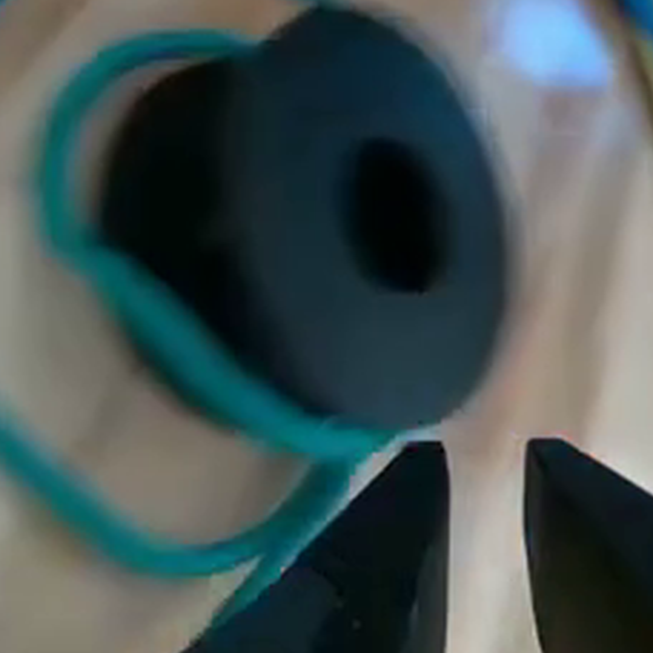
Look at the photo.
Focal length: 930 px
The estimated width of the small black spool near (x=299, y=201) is 67 millimeters.
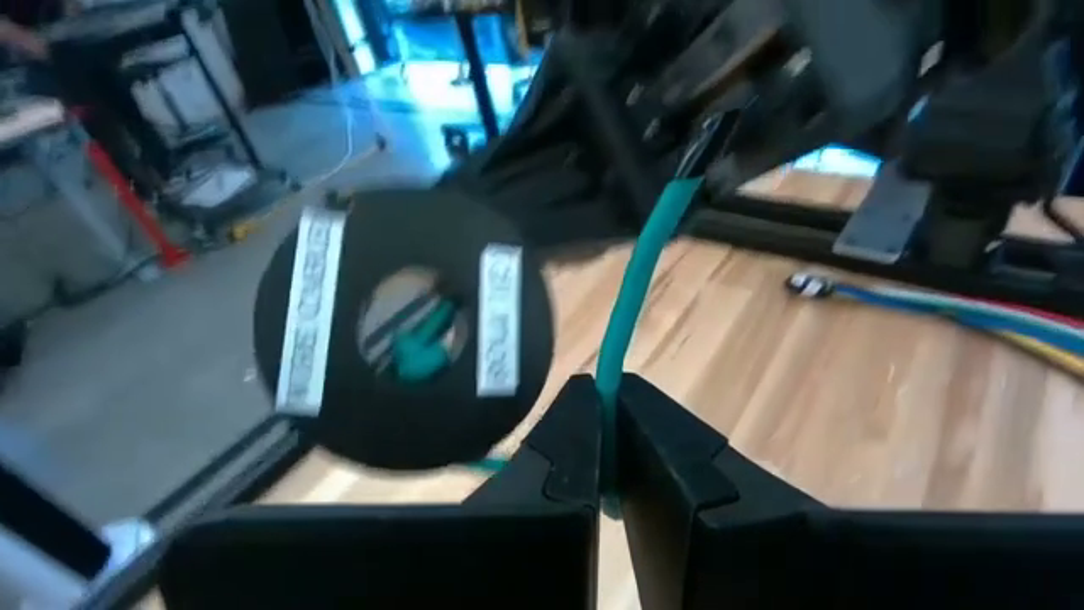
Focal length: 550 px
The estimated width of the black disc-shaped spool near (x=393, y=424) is 50 millimeters.
